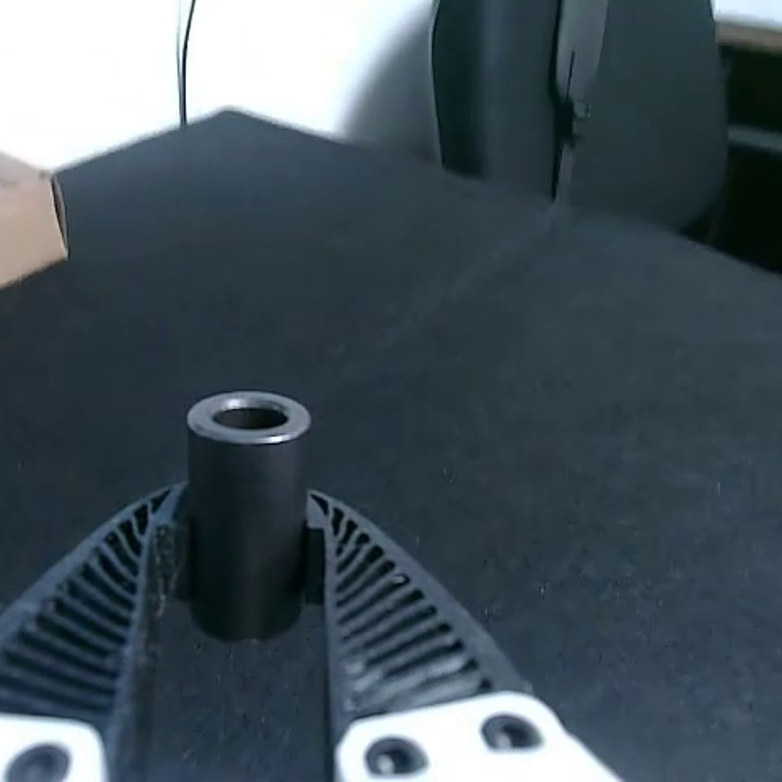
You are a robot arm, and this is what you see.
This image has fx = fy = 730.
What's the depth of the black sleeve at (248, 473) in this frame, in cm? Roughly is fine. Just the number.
11

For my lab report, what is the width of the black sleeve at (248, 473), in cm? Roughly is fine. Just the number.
2

